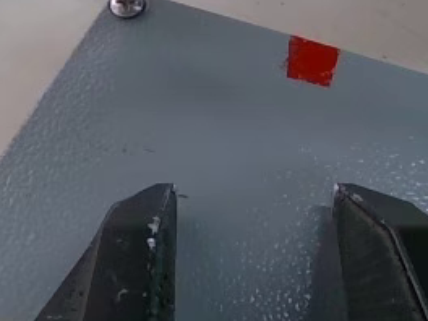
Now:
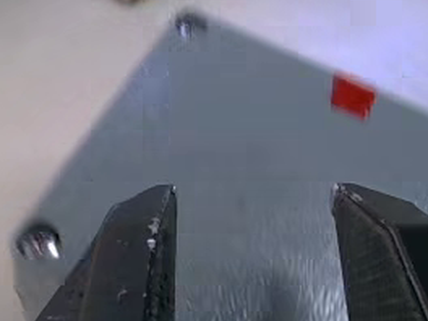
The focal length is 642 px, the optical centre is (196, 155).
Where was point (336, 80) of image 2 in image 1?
[293, 46]
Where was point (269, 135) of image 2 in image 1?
[220, 116]
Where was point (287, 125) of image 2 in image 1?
[240, 102]
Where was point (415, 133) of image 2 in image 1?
[389, 95]
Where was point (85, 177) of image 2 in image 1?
[13, 185]
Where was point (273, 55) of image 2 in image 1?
[224, 26]
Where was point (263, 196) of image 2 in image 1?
[212, 186]
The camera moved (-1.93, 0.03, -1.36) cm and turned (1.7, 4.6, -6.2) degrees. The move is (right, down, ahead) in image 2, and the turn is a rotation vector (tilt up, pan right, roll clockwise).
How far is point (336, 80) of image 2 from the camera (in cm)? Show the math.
Match in image 1: (293, 46)
Lens distortion: small
Corrected for the turn = (293, 46) rotated by (-1.7, -4.6, 6.2) degrees = (251, 75)
Disparity in x = 251 - 336 = -85 px
Pixels from centre = 251 - 196 = 55 px
Depth = (focal length * move right - pixels from centre * move ahead) / disparity = (642 * (-1.93) - 55 * (-1.36)) / (-85) = (-1239.06 - (-74.8)) / (-85) = -1164.26 / (-85) = 13.7 cm
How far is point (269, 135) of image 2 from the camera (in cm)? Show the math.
Match in image 1: (220, 116)
Lens distortion: small
Corrected for the turn = (220, 116) rotated by (-1.7, -4.6, 6.2) degrees = (172, 135)
Disparity in x = 172 - 269 = -97 px
Pixels from centre = 172 - 196 = -24 px
Depth = (focal length * move right - pixels from centre * move ahead) / disparity = (642 * (-1.93) - (-24) * (-1.36)) / (-97) = (-1239.06 - 32.64) / (-97) = -1271.7 / (-97) = 13.1 cm
